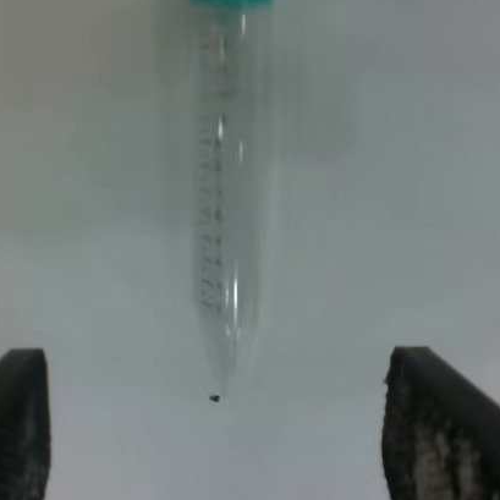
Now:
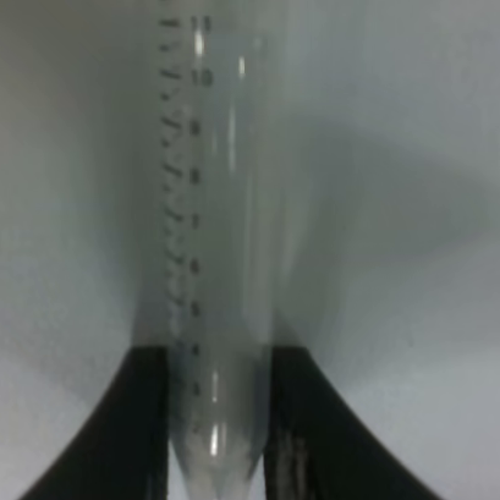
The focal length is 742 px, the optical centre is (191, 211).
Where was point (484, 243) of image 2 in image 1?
[355, 229]
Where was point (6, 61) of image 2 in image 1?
[118, 127]
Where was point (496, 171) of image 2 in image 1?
[359, 192]
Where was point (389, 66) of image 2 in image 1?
[305, 137]
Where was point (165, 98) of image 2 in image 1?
[195, 148]
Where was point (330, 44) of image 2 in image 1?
[277, 125]
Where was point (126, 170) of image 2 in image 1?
[173, 184]
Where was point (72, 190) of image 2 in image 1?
[145, 193]
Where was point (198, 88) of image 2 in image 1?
[212, 144]
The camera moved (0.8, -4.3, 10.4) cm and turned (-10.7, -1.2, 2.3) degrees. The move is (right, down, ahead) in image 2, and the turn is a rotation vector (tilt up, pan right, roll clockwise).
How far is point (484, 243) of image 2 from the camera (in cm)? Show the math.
Same point in image 1: (355, 229)
Lens distortion: small
With the camera's turn undone = (355, 229) rotated by (10.7, 1.2, -2.3) degrees = (372, 82)
Shift in y = 82 - 243 = -161 px
Pixels from centre = 82 - 211 = -129 px
Depth = (focal length · move down - pixels from centre · move ahead) / shift = (742 · (-4.3) - (-129) · 10.4) / (-161) = (-3190.6 - (-1341.6)) / (-161) = -1849 / (-161) = 11.5 cm
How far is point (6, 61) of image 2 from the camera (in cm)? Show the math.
Same point in image 1: (118, 127)
Lens distortion: small
With the camera's turn undone = (118, 127) rotated by (10.7, 1.2, -2.3) degrees = (125, -15)
Shift in x = 125 - 6 = 119 px
Pixels from centre = 125 - 191 = -66 px
Depth = (focal length · move right - pixels from centre · move ahead) / shift = (742 · 0.8 - (-66) · 10.4) / 119 = (593.6 - (-686.4)) / 119 = 1280 / 119 = 10.8 cm
